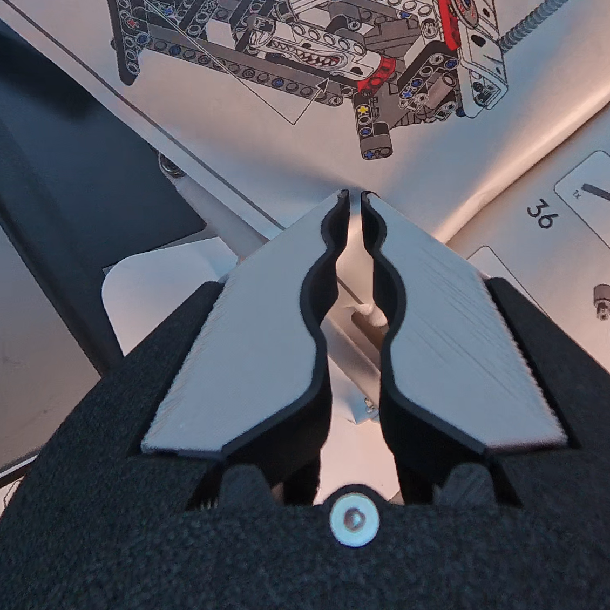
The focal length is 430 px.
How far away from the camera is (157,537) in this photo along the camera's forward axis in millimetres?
57

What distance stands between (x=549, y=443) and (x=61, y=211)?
32.0 cm

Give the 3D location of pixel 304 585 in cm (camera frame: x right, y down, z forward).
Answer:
(0.1, 2.9, 5.2)

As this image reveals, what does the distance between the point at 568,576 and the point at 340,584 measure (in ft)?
0.081

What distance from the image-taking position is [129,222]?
322 mm

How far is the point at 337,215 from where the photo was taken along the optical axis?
0.395 ft

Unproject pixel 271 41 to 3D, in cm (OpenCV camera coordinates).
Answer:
(-1.0, -8.8, 13.4)

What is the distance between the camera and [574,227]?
0.122 meters

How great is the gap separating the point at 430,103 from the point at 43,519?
13.1 centimetres

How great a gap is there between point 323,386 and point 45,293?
0.850ft

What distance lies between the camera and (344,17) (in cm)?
12.5

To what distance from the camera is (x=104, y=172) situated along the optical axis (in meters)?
0.328

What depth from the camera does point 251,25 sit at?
0.134 m

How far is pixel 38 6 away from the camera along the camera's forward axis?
0.490 feet

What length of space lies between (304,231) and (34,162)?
0.279m

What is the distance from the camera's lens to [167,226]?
334 millimetres

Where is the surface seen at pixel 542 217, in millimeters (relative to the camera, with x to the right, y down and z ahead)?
(75, -28, 126)
